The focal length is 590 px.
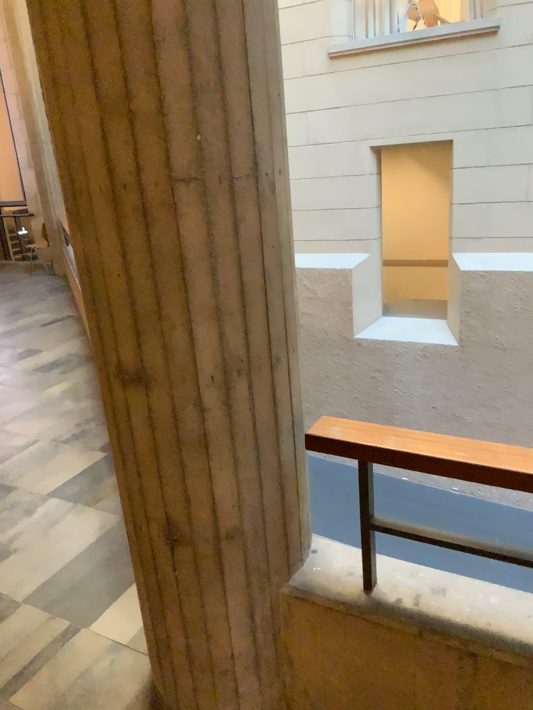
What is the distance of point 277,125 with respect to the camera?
1.28 meters

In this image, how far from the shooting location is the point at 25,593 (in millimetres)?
2312

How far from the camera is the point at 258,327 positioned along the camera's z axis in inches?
53.4

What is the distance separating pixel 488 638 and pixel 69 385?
3.69 metres

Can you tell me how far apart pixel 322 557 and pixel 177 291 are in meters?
0.89

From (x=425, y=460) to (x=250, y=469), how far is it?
414 mm

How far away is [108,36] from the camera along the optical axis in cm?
111

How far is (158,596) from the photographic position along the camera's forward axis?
158 centimetres

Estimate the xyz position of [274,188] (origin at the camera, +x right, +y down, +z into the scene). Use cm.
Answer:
(2, -35, 130)

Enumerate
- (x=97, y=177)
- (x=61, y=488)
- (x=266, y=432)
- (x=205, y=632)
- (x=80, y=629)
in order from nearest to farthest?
1. (x=97, y=177)
2. (x=266, y=432)
3. (x=205, y=632)
4. (x=80, y=629)
5. (x=61, y=488)

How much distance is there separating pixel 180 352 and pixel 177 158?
41 cm

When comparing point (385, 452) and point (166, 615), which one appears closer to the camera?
point (385, 452)

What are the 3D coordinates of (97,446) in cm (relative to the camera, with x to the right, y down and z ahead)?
(-99, 59, 349)

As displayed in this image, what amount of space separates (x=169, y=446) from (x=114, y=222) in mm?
530

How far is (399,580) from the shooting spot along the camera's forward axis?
156 cm

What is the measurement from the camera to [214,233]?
4.10 ft

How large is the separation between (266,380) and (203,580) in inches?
21.9

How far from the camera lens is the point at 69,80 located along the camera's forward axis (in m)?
1.19

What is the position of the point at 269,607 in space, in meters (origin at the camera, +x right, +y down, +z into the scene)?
(0.01, 0.70, 1.59)

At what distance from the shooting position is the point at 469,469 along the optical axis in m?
1.28

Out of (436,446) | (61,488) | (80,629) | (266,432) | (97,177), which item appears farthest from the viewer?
(61,488)

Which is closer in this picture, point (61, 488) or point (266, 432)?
point (266, 432)
